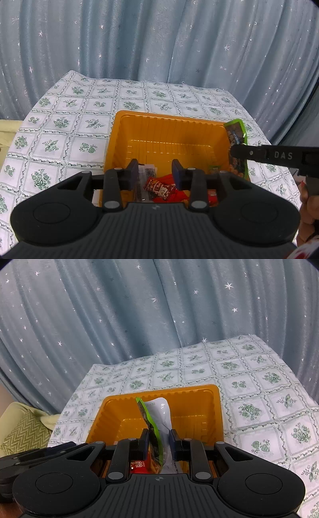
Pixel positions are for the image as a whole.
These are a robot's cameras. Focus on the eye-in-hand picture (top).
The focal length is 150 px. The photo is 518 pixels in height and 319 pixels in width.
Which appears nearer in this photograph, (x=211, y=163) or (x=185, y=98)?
(x=211, y=163)

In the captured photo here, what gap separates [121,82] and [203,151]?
16.11 inches

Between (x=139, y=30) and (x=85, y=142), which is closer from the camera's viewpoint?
(x=85, y=142)

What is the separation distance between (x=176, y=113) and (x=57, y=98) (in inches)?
15.62

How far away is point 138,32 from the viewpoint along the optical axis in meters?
0.521

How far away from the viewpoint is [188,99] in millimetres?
543

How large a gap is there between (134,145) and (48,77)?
22.36 inches

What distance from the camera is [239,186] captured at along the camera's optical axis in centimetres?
7.5

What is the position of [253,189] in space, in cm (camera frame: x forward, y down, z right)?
(6.2, 3.5, 5.3)

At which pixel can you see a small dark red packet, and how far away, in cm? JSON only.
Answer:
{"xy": [159, 188], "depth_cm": 23.6}

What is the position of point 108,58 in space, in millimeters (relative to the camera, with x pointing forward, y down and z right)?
(573, -292, -203)

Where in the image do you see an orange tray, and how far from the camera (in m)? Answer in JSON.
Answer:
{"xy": [119, 139], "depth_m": 0.283}

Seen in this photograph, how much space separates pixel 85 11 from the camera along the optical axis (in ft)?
1.292

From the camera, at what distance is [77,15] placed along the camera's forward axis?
390 mm

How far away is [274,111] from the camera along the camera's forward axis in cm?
95.3

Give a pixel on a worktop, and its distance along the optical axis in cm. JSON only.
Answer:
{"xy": [70, 119], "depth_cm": 36.3}

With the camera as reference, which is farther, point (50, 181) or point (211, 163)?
point (211, 163)

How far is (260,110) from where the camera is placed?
790 mm

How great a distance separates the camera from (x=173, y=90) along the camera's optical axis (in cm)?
58.0

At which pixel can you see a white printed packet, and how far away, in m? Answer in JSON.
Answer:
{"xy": [148, 171], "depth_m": 0.274}

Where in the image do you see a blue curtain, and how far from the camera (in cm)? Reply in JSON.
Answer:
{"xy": [159, 39], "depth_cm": 50.2}

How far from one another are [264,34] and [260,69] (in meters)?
0.227
